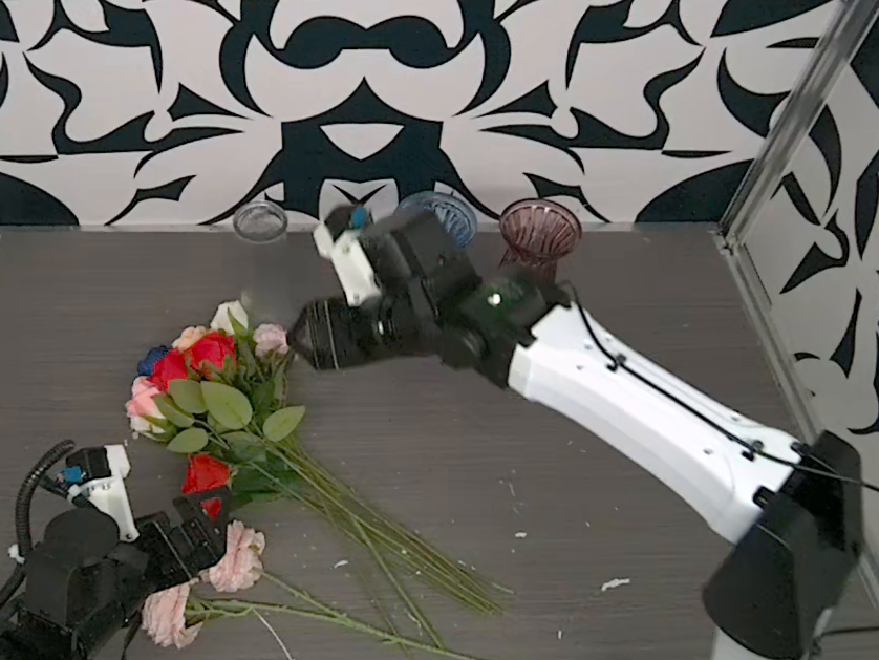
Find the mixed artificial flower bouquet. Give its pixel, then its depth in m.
(297, 539), 0.918 m
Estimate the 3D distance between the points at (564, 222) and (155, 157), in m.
0.605
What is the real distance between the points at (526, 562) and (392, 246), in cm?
49.2
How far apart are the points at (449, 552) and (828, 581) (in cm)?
45.9
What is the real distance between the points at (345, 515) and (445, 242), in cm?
40.2
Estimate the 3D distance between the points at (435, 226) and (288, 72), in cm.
54.3
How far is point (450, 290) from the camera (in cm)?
62.3
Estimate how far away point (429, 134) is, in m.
1.166
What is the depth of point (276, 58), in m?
1.065
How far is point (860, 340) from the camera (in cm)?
100.9
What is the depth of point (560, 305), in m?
0.576
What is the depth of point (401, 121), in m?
1.140
